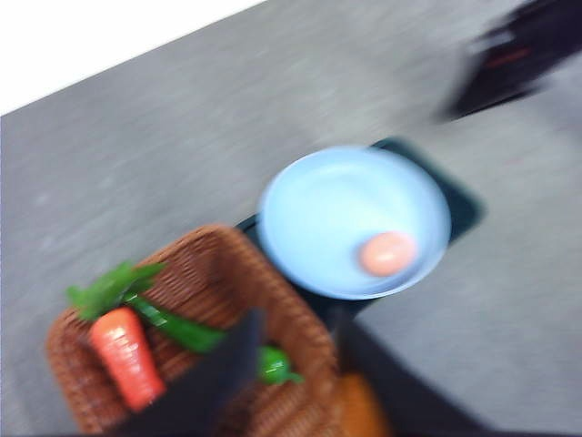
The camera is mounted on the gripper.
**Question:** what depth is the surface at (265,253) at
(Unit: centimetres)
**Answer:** 47

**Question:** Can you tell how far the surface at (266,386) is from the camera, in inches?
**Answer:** 15

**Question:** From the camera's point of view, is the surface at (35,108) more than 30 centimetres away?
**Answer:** Yes

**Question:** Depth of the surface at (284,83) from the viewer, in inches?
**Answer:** 25

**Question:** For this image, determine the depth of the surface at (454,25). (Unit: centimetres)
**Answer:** 71

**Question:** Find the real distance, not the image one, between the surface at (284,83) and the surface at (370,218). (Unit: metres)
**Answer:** 0.28

